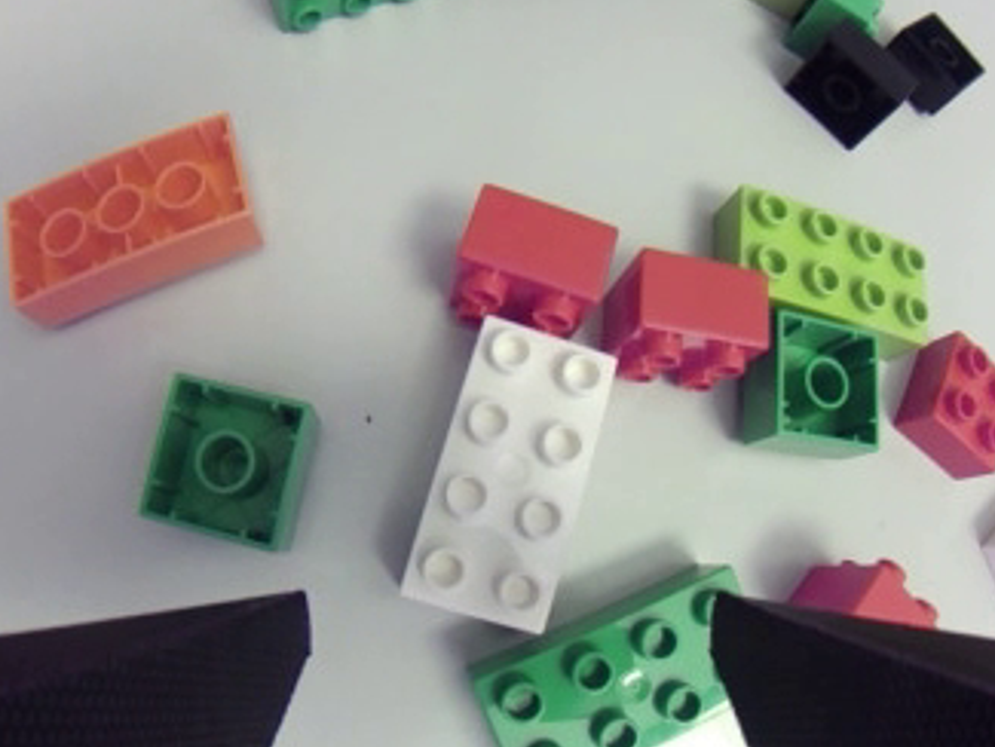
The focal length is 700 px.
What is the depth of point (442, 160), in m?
0.177
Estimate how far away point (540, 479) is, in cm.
14.6
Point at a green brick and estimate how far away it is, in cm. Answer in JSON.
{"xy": [607, 678], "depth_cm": 13.9}
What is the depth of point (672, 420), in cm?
17.5
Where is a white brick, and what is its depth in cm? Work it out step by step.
Pixel: (512, 472)
Edges: (468, 617), (557, 337)
Size in the image = sqrt((557 - 468)^2 + (617 - 337)^2) = 294 px
Real size: about 6.3 cm
Distance = focal length * real size / size in the image = 700 * 6.3 / 294 = 15.0 cm
